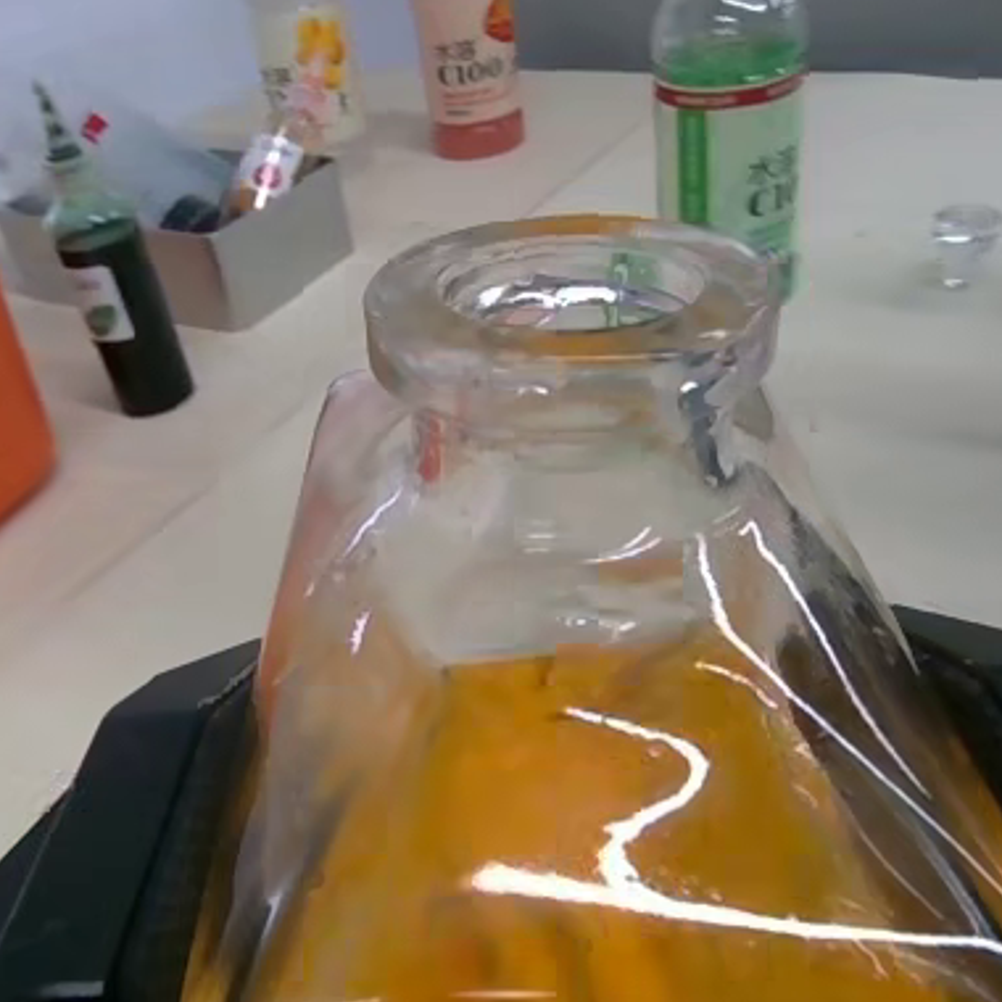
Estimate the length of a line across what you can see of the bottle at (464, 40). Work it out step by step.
Physical span ≈ 5.9 cm
Endpoints: (420, 46), (511, 35)
Span in pixels = √((511 - 420)² + (46 - 35)²) = 92 px
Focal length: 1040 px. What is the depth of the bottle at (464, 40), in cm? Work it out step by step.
Depth = focal length · physical span / span in pixels = 1040 · 5.9 / 92 = 66.7 cm
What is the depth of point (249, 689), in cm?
7.8
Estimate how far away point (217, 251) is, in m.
0.50
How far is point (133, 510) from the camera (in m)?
0.43
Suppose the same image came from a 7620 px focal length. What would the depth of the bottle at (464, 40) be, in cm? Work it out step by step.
Depth = focal length · physical span / span in pixels = 7620 · 5.9 / 92 = 488.7 cm
